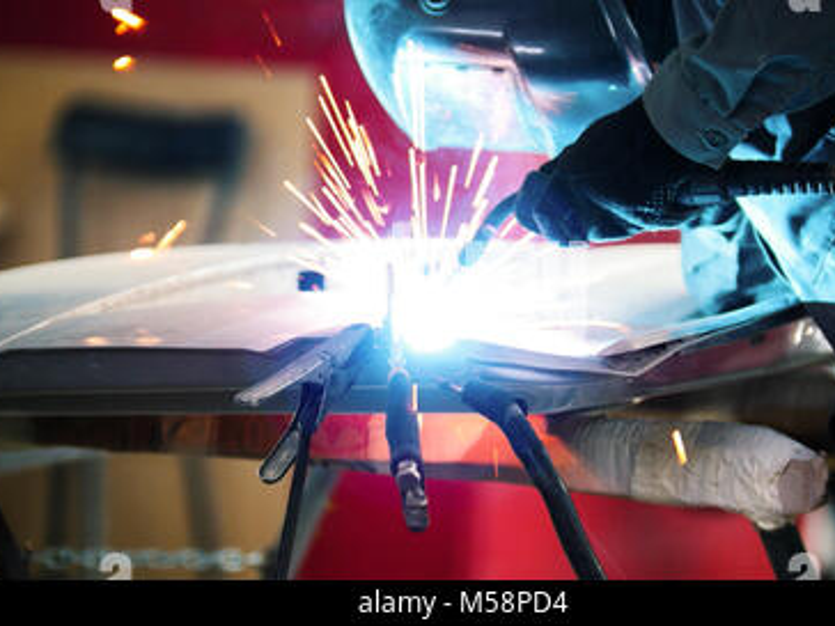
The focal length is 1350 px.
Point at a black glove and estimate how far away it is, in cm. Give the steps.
Location: (609, 184)
Opposite edges: (514, 214), (709, 168)
Span in pixels = √((709 − 514)² + (214 − 168)²) = 200 px
True span ≈ 18.0 cm
Distance from the camera = focal length × true span ÷ span in pixels = 1350 × 18.0 ÷ 200 = 121.5 cm
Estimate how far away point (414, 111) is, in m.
1.376
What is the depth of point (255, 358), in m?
1.117
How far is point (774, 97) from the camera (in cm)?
111.7
